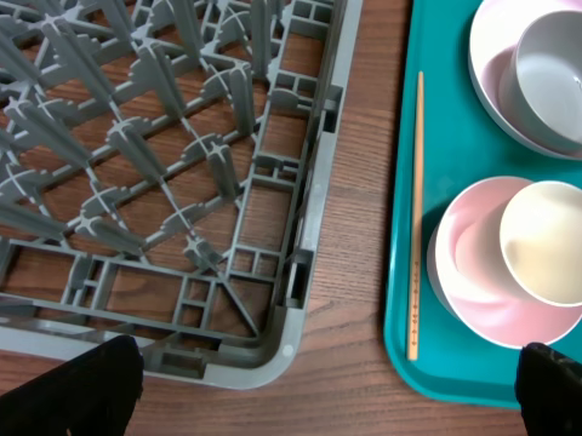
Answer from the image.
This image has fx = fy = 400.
the cup located at (578, 102) left-right relation to gripper:
Right
jaw tip to the pale pink bowl located at (514, 321) distance:
23 centimeters
the thin wooden stick located at (420, 96) forward offset from the fingertips along the gripper's axis:
28 centimeters
